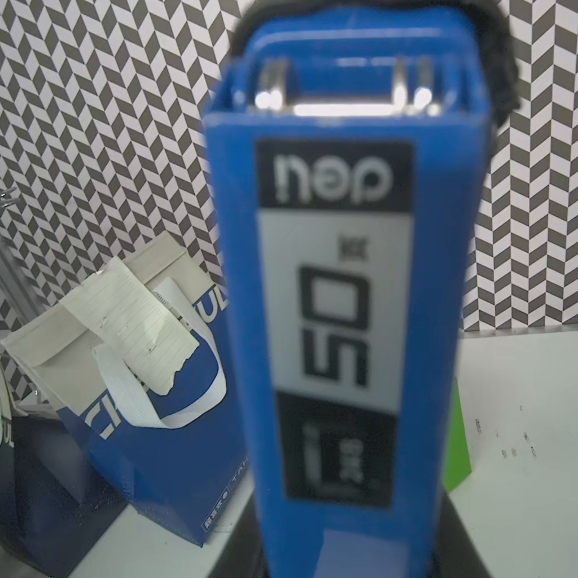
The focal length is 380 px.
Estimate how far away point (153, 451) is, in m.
0.38
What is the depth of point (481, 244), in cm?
54.6
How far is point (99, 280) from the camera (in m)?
0.40
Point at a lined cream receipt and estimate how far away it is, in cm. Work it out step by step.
Pixel: (112, 303)
Opposite edges: (87, 278), (178, 369)
Apparent size = sqrt((178 - 87)**2 + (369 - 278)**2) = 129 px
True size ~ 13.5 cm
Distance = focal length * true size / apparent size = 380 * 13.5 / 129 = 39.8 cm
